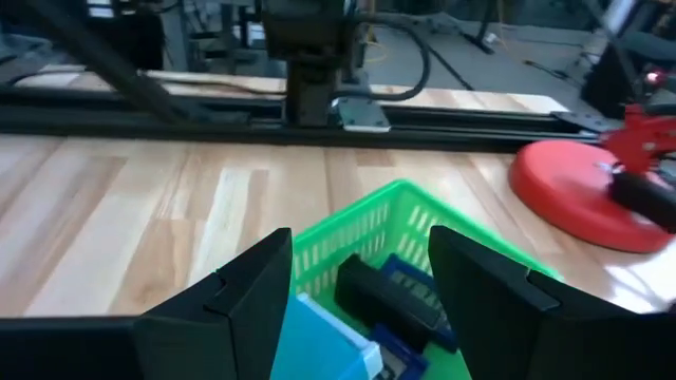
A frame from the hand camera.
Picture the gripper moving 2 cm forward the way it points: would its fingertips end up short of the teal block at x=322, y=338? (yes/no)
yes
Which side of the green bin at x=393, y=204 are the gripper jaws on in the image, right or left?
left
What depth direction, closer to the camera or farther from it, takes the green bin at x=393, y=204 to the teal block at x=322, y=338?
closer
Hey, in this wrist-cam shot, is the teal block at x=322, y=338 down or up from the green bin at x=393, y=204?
down
